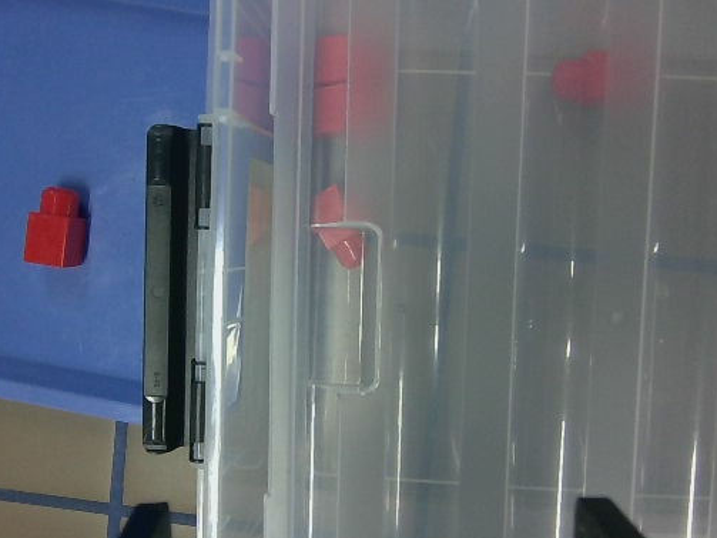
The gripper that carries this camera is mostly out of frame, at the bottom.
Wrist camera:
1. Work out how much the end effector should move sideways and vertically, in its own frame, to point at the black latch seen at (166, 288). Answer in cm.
It's 9.4 cm left and 2.9 cm up in the gripper's frame.
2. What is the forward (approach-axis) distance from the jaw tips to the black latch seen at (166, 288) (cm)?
19.4 cm more.
